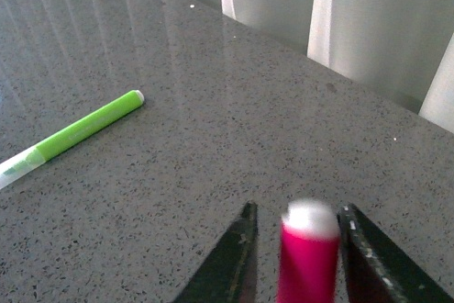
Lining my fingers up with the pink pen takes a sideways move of 0.3 centimetres to the right.
